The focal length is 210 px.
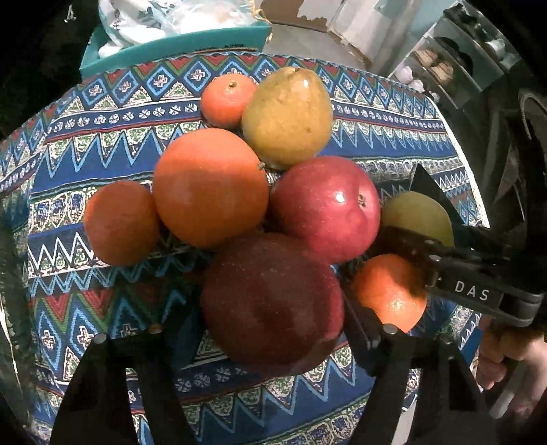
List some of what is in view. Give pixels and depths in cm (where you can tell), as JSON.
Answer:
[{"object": "dark red apple", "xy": [270, 325], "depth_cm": 7.3}, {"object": "teal box", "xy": [178, 44]}, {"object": "patterned cloth", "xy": [102, 144], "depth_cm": 11.2}, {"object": "tangerine", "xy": [227, 101], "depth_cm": 12.4}, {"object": "yellow-brown pear", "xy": [289, 115], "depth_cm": 10.2}, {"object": "bright red apple", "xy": [324, 209], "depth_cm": 10.2}]

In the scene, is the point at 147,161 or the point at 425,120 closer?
the point at 147,161

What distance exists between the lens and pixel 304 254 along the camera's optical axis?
9.0cm

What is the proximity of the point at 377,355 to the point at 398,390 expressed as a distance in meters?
0.021

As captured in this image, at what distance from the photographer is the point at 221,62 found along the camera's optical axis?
15.7 cm

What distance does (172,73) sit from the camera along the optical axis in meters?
0.142

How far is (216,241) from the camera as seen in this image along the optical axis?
9.8cm

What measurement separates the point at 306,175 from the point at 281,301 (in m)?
0.066

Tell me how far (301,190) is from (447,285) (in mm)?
97

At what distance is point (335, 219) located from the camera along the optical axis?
102 millimetres

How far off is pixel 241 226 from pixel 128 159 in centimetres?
10.7

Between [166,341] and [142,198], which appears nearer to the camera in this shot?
[166,341]

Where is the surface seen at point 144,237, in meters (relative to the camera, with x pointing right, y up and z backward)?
(-0.062, -0.003, -0.089)

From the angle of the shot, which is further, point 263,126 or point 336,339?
point 263,126

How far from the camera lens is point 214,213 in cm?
9.0

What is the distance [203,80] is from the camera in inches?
6.01

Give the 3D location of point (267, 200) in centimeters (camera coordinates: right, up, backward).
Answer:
(-0.2, 1.6, -10.9)

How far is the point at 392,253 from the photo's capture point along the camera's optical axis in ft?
0.429
